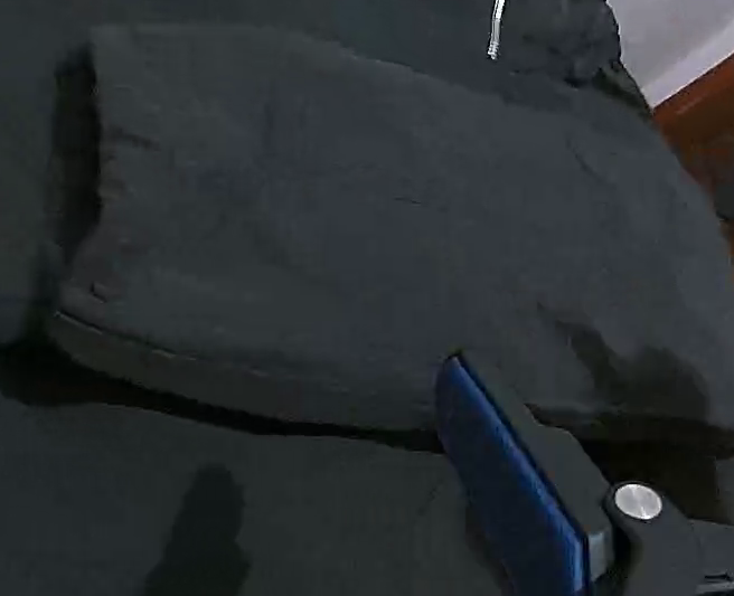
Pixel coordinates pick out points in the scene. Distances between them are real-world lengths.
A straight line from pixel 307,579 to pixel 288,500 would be 24 millimetres long.
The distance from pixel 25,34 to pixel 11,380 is 131 millimetres.
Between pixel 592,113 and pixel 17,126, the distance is 328 millimetres.
